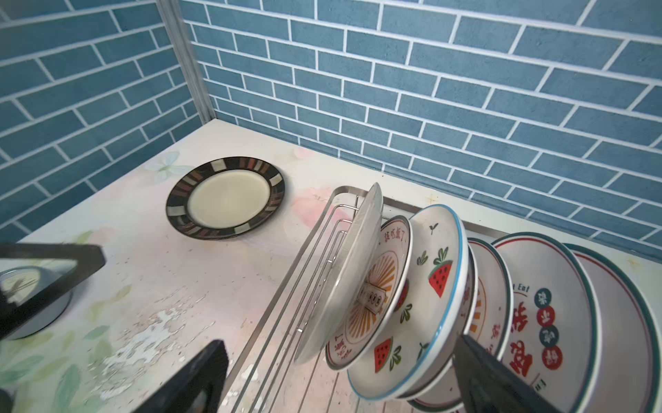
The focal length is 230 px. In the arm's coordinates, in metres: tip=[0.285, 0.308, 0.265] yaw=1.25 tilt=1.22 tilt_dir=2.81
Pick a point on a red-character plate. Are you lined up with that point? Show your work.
Red-character plate: at (537, 314)
Where the gripper would land if it went straight down: below the picture
Offset right in the picture: about 0.196 m
Offset up in the picture: about 0.058 m
Picture right, in the arm's axes = (cos(yaw), sin(yaw)) = (cos(1.25), sin(1.25)) = (0.315, 0.949)
Picture up, in the arm's axes = (-sin(yaw), cos(yaw)) = (-0.949, 0.315)
Move = offset right * picture right + offset up * picture up = 0.196 * (0.315, 0.949) + 0.058 * (-0.949, 0.315) = (0.007, 0.204) m
New position = tip + move = (0.285, 0.308) + (0.007, 0.204) = (0.292, 0.512) m
Distance to move = sqrt(0.007^2 + 0.204^2) = 0.204 m
Lined up (within 0.02 m)? 0.204 >= 0.02, so no
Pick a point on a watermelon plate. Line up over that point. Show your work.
Watermelon plate: at (439, 272)
Where the gripper would land if it went straight down: below the picture
Offset right in the picture: about 0.103 m
Offset up in the picture: about 0.087 m
Picture right, in the arm's axes = (cos(yaw), sin(yaw)) = (cos(1.25), sin(1.25)) = (0.315, 0.949)
Picture up, in the arm's axes = (-sin(yaw), cos(yaw)) = (-0.949, 0.315)
Move = offset right * picture right + offset up * picture up = 0.103 * (0.315, 0.949) + 0.087 * (-0.949, 0.315) = (-0.050, 0.125) m
New position = tip + move = (0.285, 0.308) + (-0.050, 0.125) = (0.235, 0.433) m
Distance to move = sqrt((-0.050)^2 + 0.125^2) = 0.135 m
Already lined up (within 0.02 m)? 0.135 >= 0.02, so no
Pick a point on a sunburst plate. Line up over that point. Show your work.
Sunburst plate: at (383, 275)
Where the gripper would land if it went straight down: below the picture
Offset right in the picture: about 0.060 m
Offset up in the picture: about 0.111 m
Picture right, in the arm's axes = (cos(yaw), sin(yaw)) = (cos(1.25), sin(1.25)) = (0.315, 0.949)
Picture up, in the arm's axes = (-sin(yaw), cos(yaw)) = (-0.949, 0.315)
Move = offset right * picture right + offset up * picture up = 0.060 * (0.315, 0.949) + 0.111 * (-0.949, 0.315) = (-0.086, 0.092) m
New position = tip + move = (0.285, 0.308) + (-0.086, 0.092) = (0.199, 0.400) m
Distance to move = sqrt((-0.086)^2 + 0.092^2) = 0.126 m
Already lined up (within 0.02 m)? 0.126 >= 0.02, so no
